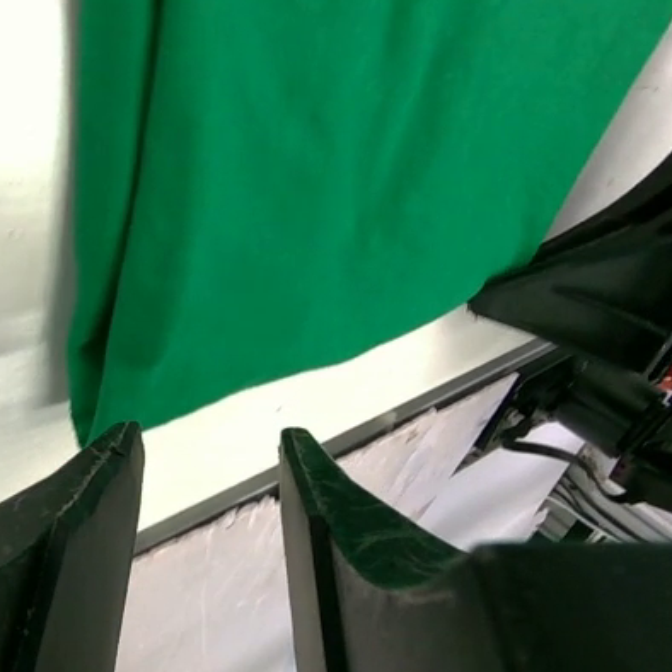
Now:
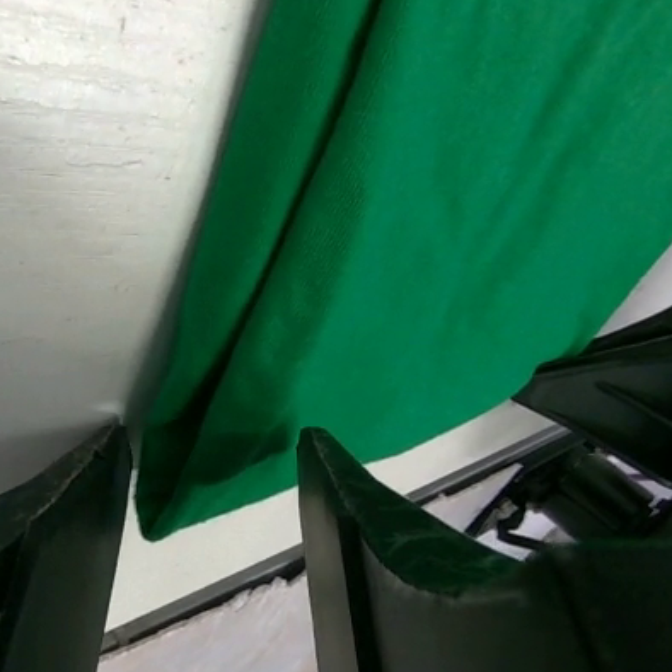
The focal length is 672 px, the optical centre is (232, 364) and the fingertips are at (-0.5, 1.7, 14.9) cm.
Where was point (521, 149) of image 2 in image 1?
[377, 56]
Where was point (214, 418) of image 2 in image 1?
[115, 340]
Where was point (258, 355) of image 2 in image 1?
[139, 279]
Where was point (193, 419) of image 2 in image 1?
[99, 342]
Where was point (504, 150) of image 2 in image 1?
[358, 60]
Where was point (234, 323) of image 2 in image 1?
[113, 254]
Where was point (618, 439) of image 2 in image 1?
[585, 339]
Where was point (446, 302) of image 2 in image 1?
[352, 214]
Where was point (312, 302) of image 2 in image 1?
[174, 225]
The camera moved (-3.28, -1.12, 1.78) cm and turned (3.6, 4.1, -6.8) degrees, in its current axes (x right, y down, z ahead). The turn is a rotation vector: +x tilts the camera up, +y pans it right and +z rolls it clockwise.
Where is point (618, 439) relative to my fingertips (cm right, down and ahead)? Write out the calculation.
Match in image 1: (585, 339)
Lens distortion: small
Without the rotation = (585, 339) rotated by (-3.6, -4.1, 6.8) degrees = (524, 419)
Parallax in x = 524 - 618 = -94 px
Pixels from centre = 524 - 232 = 292 px
Depth = (focal length * move right - pixels from centre * move ahead) / parallax = (672 * (-3.28) - 292 * 1.78) / (-94) = (-2204.16 - 519.76) / (-94) = -2723.92 / (-94) = 29.0 cm
Right of the camera: about 16.9 cm
Down from the camera: about 3.2 cm
Offset = (right, down, depth) - fingertips = (16.9, 3.2, 29.0) - (-0.5, 1.7, 14.9) = (17.4, 1.5, 14.1) cm
Would closing now pinch that exact spot? no
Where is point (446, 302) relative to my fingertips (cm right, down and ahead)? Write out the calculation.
Match in image 1: (352, 214)
Lens distortion: small
Without the rotation = (352, 214) rotated by (-3.6, -4.1, 6.8) degrees = (316, 271)
Parallax in x = 316 - 446 = -130 px
Pixels from centre = 316 - 232 = 84 px
Depth = (focal length * move right - pixels from centre * move ahead) / parallax = (672 * (-3.28) - 84 * 1.78) / (-130) = (-2204.16 - 149.52) / (-130) = -2353.68 / (-130) = 18.1 cm
Right of the camera = (x - centre x) * depth / focal length = (446 - 232) * 18.1 / 672 = 5.8 cm
Down from the camera = (y - centre y) * depth / focal length = (302 - 364) * 18.1 / 672 = -1.7 cm
Offset = (right, down, depth) - fingertips = (5.8, -1.7, 18.1) - (-0.5, 1.7, 14.9) = (6.3, -3.4, 3.2) cm
Would closing now pinch that exact spot? no
